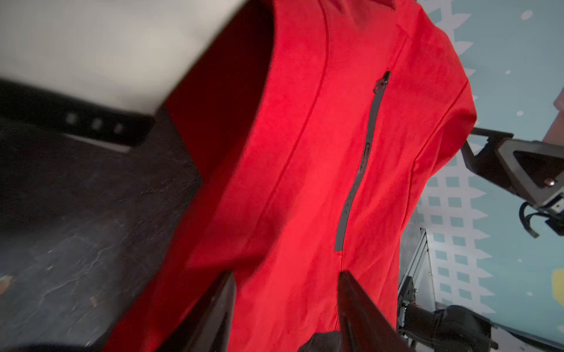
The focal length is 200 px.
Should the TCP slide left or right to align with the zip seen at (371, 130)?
right
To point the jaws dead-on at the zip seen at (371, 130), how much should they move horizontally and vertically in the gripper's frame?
0.095 m right; 0.028 m up
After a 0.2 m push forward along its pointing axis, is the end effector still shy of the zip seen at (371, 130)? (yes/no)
no
